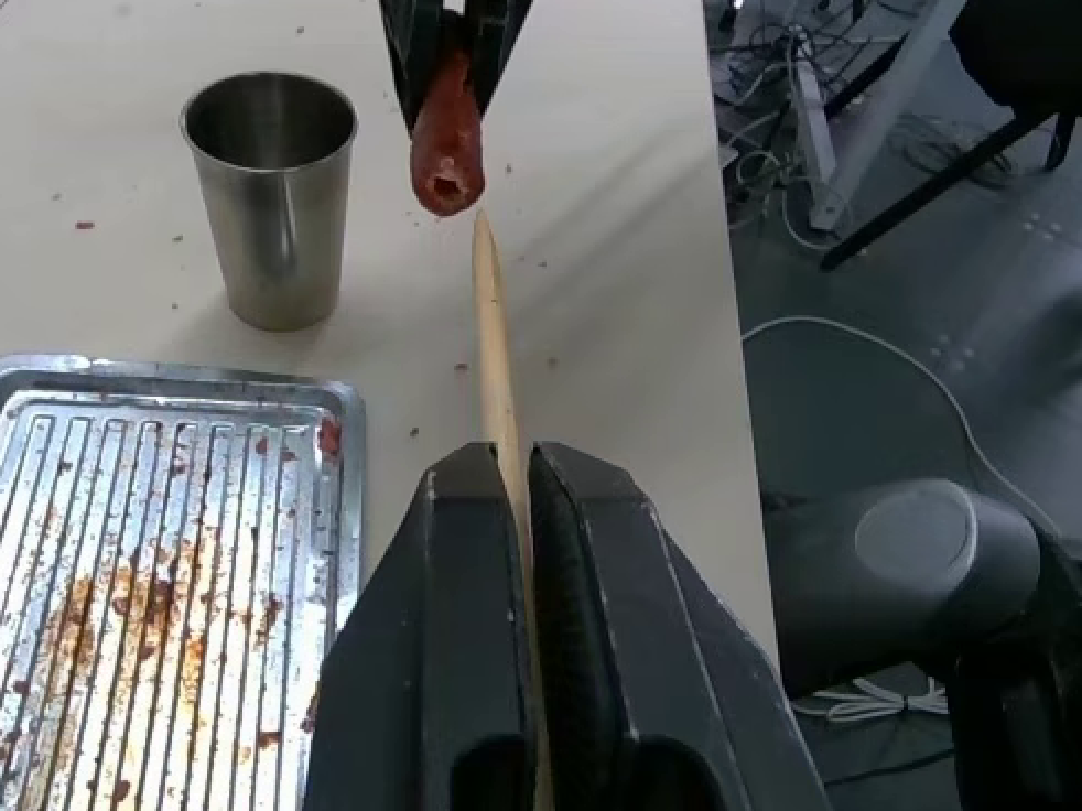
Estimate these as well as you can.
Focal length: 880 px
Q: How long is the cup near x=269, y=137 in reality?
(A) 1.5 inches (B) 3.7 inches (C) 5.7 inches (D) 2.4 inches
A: (B) 3.7 inches
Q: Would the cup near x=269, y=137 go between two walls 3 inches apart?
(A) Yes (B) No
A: (A) Yes
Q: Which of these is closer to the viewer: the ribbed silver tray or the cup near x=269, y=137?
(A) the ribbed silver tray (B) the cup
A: (A) the ribbed silver tray
